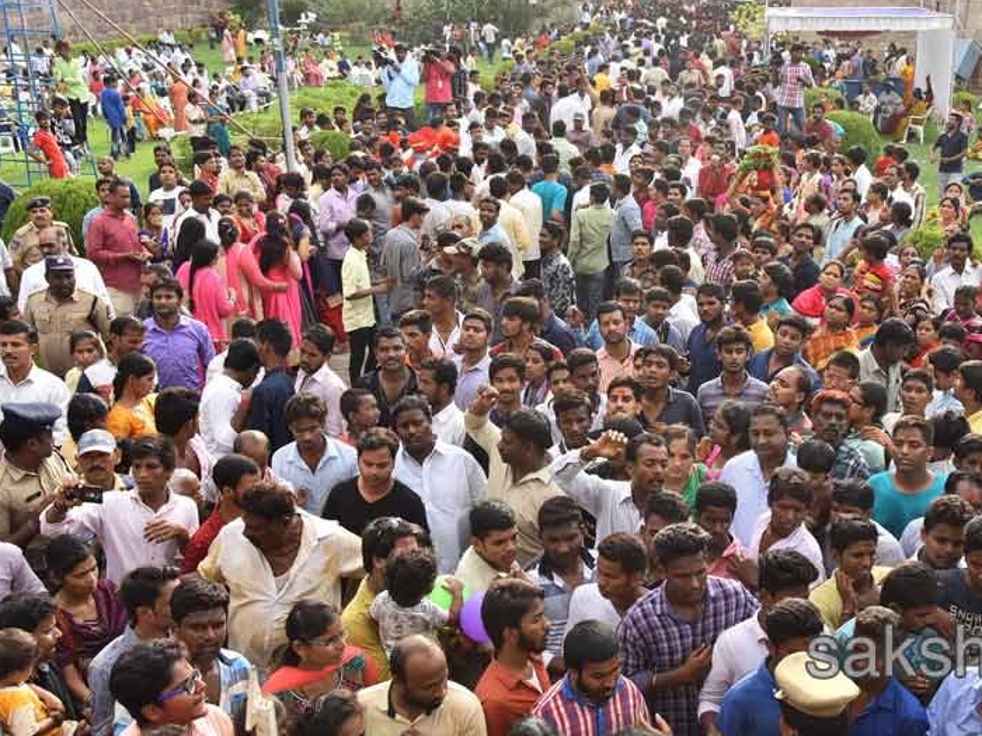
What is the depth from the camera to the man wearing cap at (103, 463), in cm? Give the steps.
Edges: (103, 429), (103, 490)
True size across the view ~ 26.1 cm
Apparent size = 490 - 429 = 61 px
Focal length ~ 1240 px
Depth = focal length * true size / apparent size = 1240 * 26.1 / 61 = 530.6 cm
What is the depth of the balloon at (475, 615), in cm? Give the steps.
Edges: (476, 591), (483, 645)
True size across the view ~ 18.3 cm
Apparent size = sqrt((483 - 476)**2 + (645 - 591)**2) = 54 px
Depth = focal length * true size / apparent size = 1240 * 18.3 / 54 = 420.2 cm
